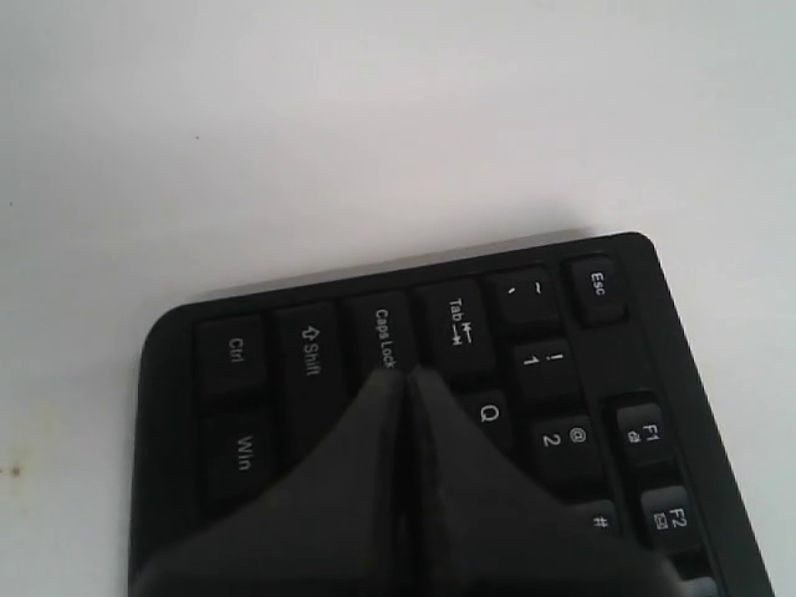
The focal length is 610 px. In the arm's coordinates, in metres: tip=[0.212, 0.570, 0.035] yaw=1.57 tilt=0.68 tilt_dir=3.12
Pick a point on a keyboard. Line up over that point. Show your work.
Keyboard: at (556, 342)
Where the gripper would land: (396, 455)
Error right in the image ~ 0.039 m
Error up in the image ~ 0.026 m
Image right, in the arm's axes = (cos(yaw), sin(yaw)) = (cos(1.57), sin(1.57)) = (0.001, 1.000)
Image up, in the arm's axes = (-sin(yaw), cos(yaw)) = (-1.000, 0.001)
Move = error right * image right + error up * image up = 0.039 * (0.001, 1.000) + 0.026 * (-1.000, 0.001) = (-0.026, 0.039) m
New position = tip + move = (0.212, 0.570) + (-0.026, 0.039) = (0.186, 0.609) m
Length of the move = sqrt((-0.026)**2 + 0.039**2) = 0.047 m
Lined up to begin with (within 0.02 m)? 0.047 >= 0.02, so no
